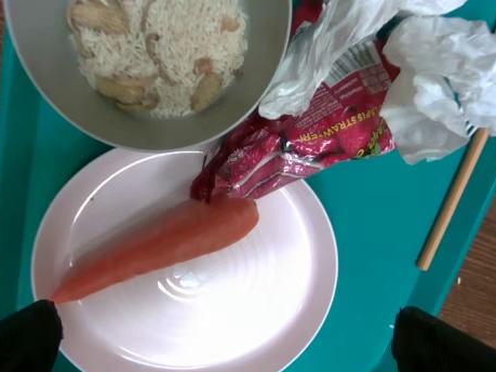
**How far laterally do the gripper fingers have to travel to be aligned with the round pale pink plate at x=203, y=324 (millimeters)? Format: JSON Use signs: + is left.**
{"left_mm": 16}

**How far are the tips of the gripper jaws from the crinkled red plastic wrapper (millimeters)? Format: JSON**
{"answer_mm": 92}

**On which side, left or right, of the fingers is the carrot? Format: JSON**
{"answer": "left"}

